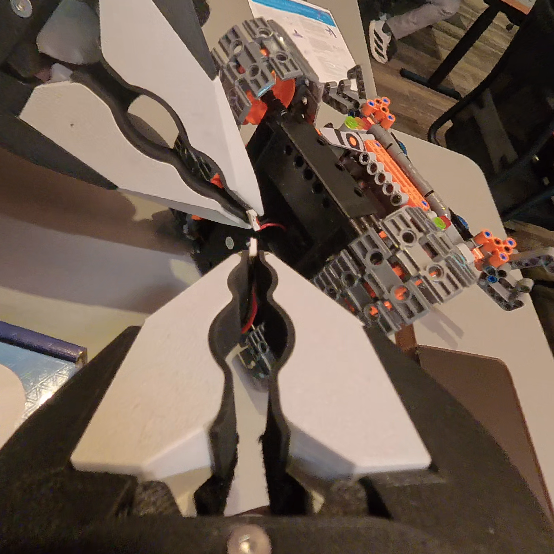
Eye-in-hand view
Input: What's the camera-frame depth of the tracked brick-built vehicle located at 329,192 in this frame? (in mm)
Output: 164 millimeters.
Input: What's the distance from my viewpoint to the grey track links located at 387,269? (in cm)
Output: Somewhere near 14.4 centimeters.
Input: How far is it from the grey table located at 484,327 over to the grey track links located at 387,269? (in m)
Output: Roughly 0.253 meters.
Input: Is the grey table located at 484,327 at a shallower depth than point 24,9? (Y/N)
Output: N.
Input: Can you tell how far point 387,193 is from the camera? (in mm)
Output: It's about 224 millimeters away.
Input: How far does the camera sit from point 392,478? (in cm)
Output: I'd estimate 6.3 centimeters.
